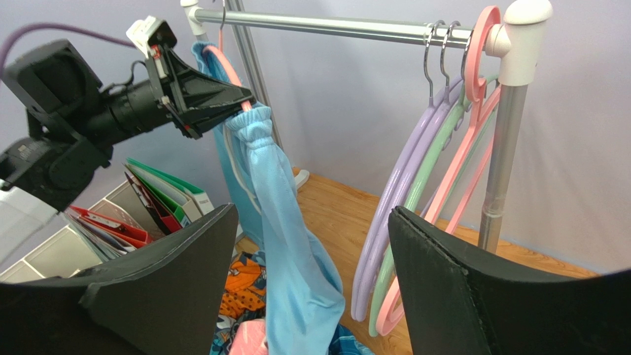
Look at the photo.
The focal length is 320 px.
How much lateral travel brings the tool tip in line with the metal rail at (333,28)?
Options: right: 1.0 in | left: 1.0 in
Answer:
right: 1.0 in
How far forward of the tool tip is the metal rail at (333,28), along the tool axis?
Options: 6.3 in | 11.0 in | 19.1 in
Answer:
11.0 in
